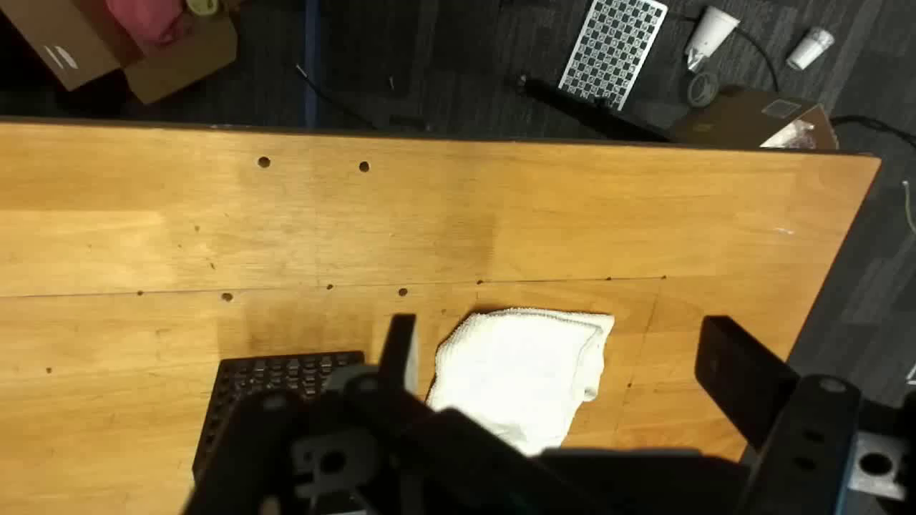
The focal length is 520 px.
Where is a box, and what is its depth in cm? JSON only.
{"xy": [748, 116], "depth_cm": 129.8}
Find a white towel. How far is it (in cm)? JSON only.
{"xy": [519, 358], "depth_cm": 57.7}
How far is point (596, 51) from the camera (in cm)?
129.9
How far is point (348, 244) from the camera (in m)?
0.479
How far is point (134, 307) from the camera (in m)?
0.461
